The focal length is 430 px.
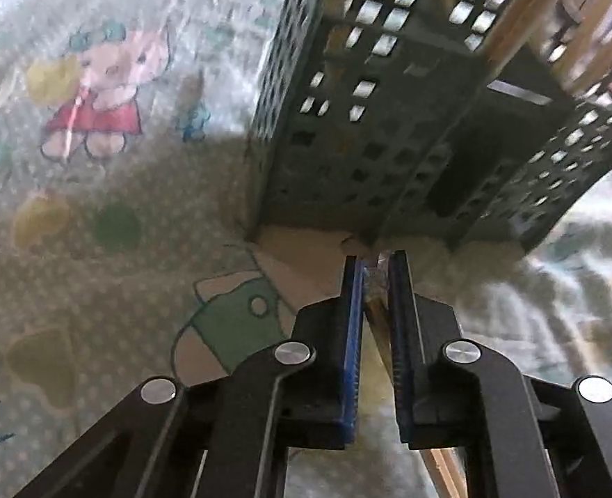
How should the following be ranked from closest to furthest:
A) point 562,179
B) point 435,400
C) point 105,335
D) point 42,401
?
point 435,400 → point 42,401 → point 105,335 → point 562,179

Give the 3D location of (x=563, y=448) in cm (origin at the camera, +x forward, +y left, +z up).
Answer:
(6.2, -4.4, -3.9)

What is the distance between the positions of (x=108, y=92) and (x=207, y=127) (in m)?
0.06

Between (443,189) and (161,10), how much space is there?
22.5 centimetres

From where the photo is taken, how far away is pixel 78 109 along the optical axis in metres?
0.19

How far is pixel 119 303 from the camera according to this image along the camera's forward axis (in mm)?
152

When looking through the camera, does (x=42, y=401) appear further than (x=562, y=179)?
No

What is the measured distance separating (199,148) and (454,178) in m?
0.12

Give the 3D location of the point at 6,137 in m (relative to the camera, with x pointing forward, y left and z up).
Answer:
(0.167, 0.149, 0.045)

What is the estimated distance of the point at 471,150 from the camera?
0.16m

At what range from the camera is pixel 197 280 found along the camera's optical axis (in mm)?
167

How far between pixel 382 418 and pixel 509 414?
0.10 meters

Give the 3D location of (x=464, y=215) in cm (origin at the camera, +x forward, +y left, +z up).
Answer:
(20.2, -7.8, 1.5)

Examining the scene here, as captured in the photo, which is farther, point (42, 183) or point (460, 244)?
point (460, 244)

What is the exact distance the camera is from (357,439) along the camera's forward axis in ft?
0.49

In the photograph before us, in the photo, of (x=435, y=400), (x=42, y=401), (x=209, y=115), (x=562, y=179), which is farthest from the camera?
(x=209, y=115)

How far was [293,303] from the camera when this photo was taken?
17.5 cm

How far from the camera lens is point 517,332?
0.20 m

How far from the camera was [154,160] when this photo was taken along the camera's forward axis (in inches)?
7.42

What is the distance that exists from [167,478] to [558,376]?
20.2 cm

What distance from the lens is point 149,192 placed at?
179 millimetres

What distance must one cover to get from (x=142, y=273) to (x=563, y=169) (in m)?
0.19

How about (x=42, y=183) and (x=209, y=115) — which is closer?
(x=42, y=183)
